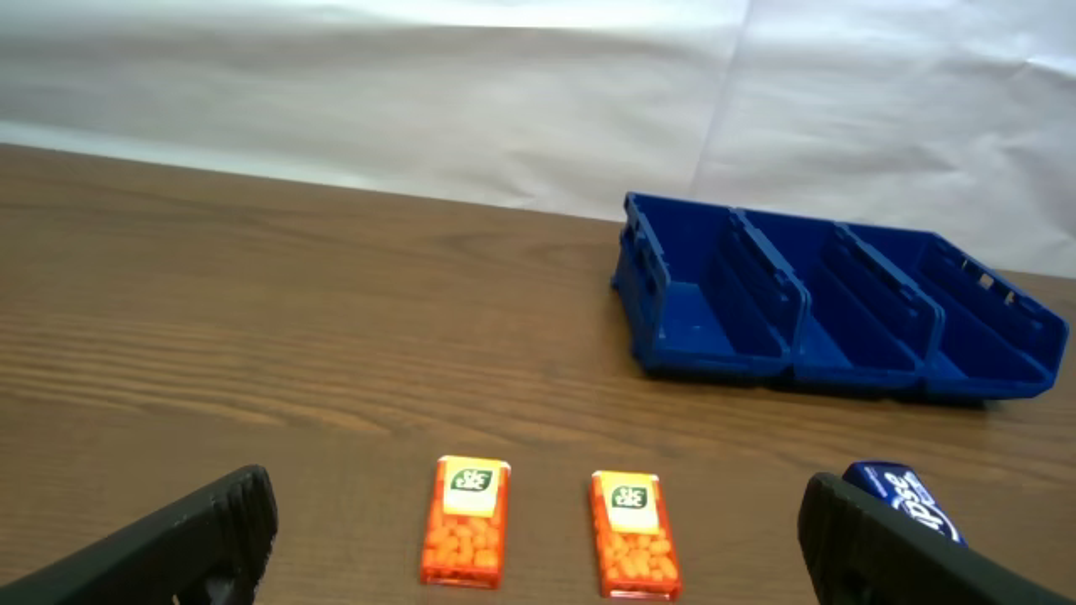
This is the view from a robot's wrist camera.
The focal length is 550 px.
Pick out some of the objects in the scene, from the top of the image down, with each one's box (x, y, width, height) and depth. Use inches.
- blue plastic bin: [614, 193, 454, 205], 18.7 in
- orange tic tac box: [420, 455, 91, 133], 10.2 in
- blue can: [842, 460, 125, 86], 12.0 in
- orange tic tac box: [590, 471, 93, 129], 10.2 in

